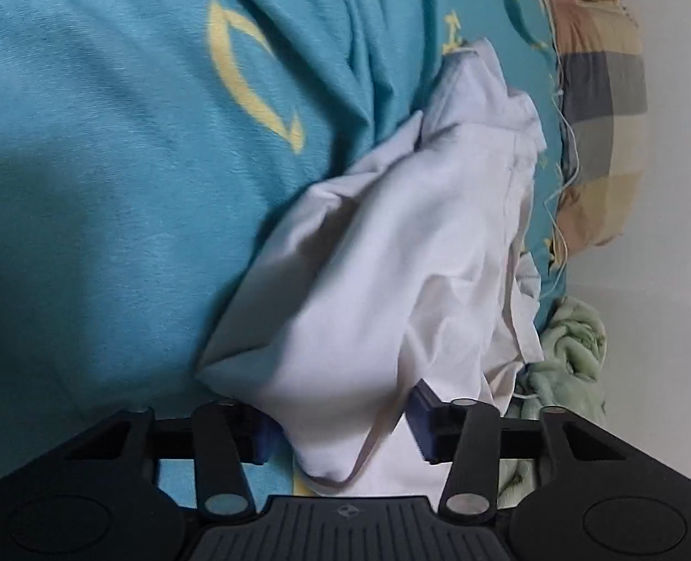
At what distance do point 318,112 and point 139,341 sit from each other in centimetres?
11.3

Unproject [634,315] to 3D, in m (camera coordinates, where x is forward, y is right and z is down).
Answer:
(1.241, 1.059, 0.122)

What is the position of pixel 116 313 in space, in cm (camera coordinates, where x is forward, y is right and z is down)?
(11.2, -6.9, 1.0)

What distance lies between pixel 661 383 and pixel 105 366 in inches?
55.71

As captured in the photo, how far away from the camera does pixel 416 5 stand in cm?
22.9

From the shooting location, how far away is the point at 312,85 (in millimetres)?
154

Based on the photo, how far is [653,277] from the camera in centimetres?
121.6

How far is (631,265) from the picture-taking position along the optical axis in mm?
1245

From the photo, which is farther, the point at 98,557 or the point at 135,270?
the point at 135,270

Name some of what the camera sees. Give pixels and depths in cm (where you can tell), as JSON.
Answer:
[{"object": "pale green towel", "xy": [571, 343], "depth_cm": 87.1}, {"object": "checked pillow", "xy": [605, 123], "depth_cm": 82.3}, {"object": "white t-shirt", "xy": [400, 261]}]

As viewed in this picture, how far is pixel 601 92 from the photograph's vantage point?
77.7 cm

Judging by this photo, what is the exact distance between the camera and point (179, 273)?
0.13m

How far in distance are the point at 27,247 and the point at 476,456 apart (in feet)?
0.40

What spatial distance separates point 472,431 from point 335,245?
86mm

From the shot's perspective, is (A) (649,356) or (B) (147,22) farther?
(A) (649,356)

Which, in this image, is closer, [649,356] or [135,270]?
[135,270]

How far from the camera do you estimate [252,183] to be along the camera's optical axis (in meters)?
0.14

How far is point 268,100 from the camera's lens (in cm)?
13.8
